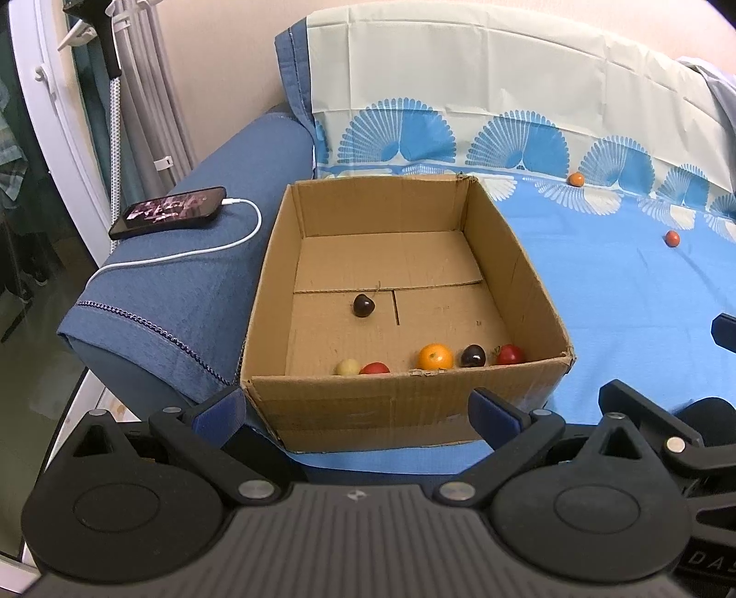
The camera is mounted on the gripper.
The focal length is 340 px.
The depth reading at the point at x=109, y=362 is 255 mm.
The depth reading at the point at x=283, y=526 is 48 mm.
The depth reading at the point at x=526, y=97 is 593 mm.
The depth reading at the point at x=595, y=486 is 50 mm.
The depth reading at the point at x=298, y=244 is 504 mm.
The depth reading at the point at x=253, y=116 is 866 mm.
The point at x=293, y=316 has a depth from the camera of 424 mm.
